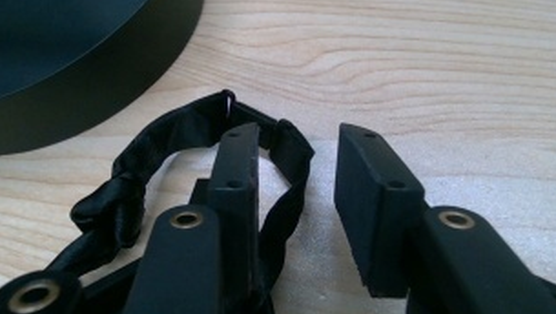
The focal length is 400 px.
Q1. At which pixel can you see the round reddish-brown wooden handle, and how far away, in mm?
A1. I can't tell, because I don't see any round reddish-brown wooden handle.

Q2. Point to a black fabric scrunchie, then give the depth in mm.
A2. column 154, row 152, 106 mm

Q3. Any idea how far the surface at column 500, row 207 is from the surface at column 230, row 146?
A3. 83 mm

